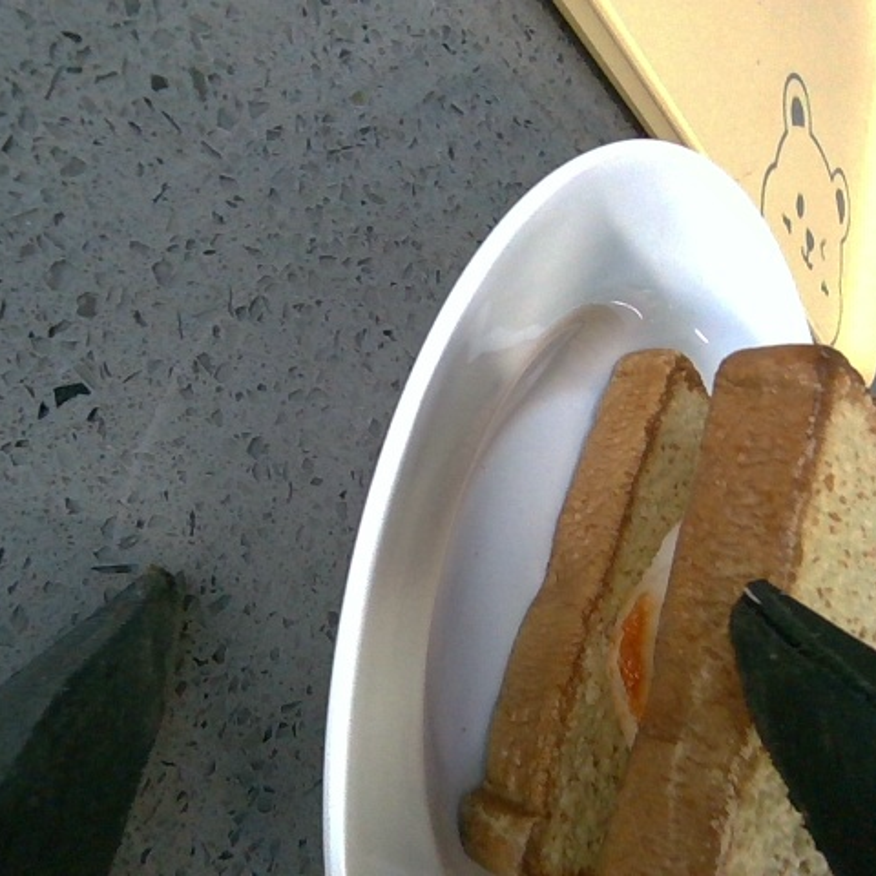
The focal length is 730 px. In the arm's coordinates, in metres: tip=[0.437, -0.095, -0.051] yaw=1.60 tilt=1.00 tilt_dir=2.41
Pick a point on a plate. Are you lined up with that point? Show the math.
Plate: pixel (413, 550)
Where the gripper would land if it went straight down: (424, 599)
Gap right in the image ≈ -0.007 m
Gap up in the image ≈ 0.006 m
Image right, in the arm's axes = (cos(yaw), sin(yaw)) = (cos(1.60), sin(1.60)) = (-0.029, 1.000)
Image up, in the arm's axes = (-sin(yaw), cos(yaw)) = (-1.000, -0.029)
Move = gap right * image right + gap up * image up = -0.007 * (-0.029, 1.000) + 0.006 * (-1.000, -0.029) = (-0.006, -0.007) m
New position = tip + move = (0.437, -0.095) + (-0.006, -0.007) = (0.431, -0.102) m
Length of the move = sqrt((-0.006)^2 + (-0.007)^2) = 0.009 m
Lined up (within 0.02 m)? 0.009 < 0.02, so yes
